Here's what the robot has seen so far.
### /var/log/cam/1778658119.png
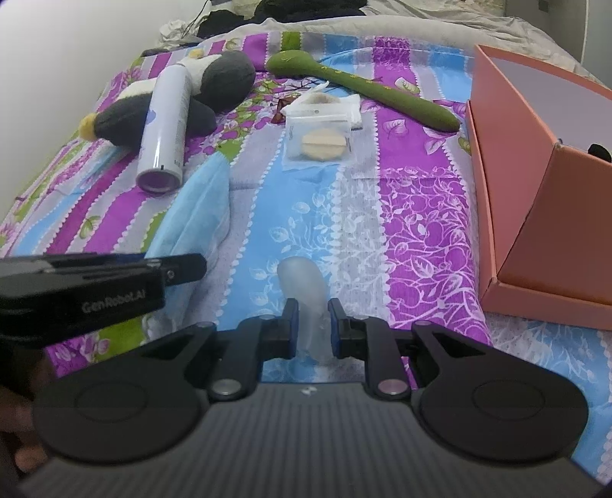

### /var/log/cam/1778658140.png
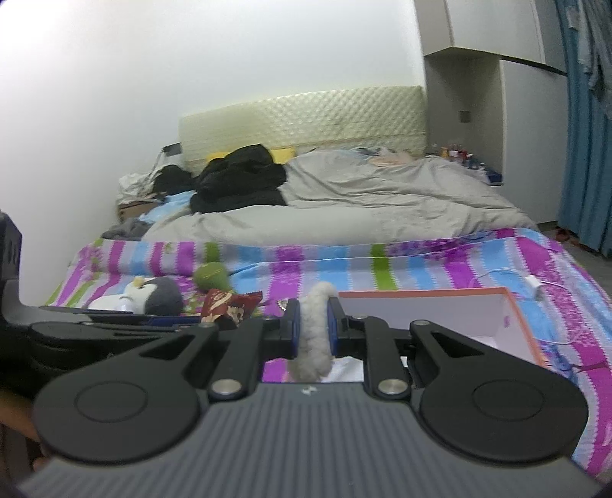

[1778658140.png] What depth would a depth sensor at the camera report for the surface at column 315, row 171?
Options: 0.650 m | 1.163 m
1.163 m

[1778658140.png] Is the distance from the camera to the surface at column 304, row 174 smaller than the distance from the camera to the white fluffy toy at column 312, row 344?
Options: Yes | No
No

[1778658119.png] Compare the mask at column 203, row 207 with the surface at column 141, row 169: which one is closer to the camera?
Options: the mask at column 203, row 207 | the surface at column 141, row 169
the mask at column 203, row 207

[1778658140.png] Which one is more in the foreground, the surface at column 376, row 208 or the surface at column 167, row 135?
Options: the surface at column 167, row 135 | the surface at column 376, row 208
the surface at column 376, row 208

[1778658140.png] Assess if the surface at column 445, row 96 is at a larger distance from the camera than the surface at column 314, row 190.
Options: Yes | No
Yes

